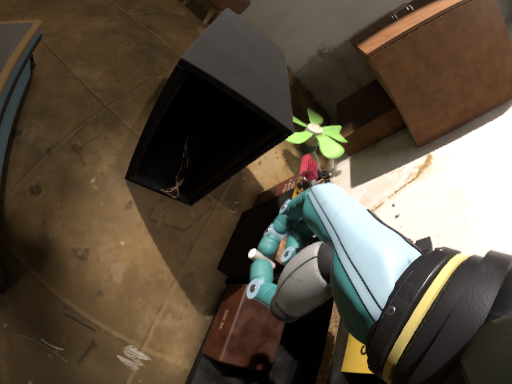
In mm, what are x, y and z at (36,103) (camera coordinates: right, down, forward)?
(-527, -213, 274)

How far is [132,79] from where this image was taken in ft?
1.610

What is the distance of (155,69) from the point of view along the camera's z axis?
0.561 metres

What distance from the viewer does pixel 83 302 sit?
0.257m

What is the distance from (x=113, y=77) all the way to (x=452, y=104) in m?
1.122

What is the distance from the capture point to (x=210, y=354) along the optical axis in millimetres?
311

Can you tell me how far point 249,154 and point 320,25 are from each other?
4.354ft

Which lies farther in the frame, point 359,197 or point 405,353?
point 359,197

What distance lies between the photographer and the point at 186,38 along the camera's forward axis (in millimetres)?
729

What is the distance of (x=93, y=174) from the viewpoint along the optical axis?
35.6 cm

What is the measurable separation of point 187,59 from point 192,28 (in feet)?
3.042

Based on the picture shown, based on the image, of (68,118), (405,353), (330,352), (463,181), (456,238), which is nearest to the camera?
(405,353)

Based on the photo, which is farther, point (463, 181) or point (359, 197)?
point (359, 197)

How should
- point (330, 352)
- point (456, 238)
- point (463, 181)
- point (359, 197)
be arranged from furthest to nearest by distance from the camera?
point (359, 197) → point (463, 181) → point (456, 238) → point (330, 352)

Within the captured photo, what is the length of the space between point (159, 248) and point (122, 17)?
89.9 centimetres

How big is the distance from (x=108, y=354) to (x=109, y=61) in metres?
0.754

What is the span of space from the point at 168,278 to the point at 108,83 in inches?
21.14

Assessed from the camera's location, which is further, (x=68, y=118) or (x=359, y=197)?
(x=359, y=197)

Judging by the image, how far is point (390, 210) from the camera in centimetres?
61.6

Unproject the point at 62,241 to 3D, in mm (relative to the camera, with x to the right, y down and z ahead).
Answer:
(-364, 93, 270)

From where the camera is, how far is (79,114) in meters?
0.358

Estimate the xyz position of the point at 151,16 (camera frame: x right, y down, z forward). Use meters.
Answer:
(-0.469, -0.788, 0.631)

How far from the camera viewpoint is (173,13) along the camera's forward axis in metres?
0.741
